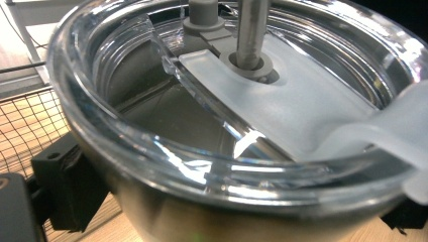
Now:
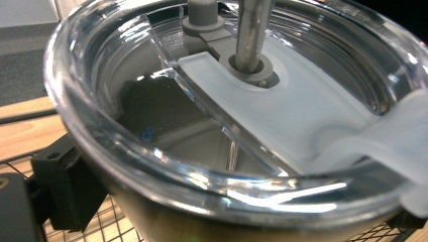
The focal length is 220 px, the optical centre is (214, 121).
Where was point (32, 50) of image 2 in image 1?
out of view
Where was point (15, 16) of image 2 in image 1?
out of view
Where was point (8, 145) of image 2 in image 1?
out of view
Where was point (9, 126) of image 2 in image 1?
out of view
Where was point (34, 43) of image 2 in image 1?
out of view
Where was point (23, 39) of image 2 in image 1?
out of view
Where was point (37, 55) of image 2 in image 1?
out of view
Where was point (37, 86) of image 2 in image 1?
out of view
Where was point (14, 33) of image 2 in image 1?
out of view
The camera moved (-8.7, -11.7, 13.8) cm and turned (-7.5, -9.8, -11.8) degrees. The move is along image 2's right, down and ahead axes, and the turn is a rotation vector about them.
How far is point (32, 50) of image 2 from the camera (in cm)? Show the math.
Match in image 1: out of view, so can't triangulate
Depth by eye ≈ 118.1 cm
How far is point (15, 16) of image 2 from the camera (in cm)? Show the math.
Match in image 1: out of view, so can't triangulate
Depth by eye ≈ 121.4 cm
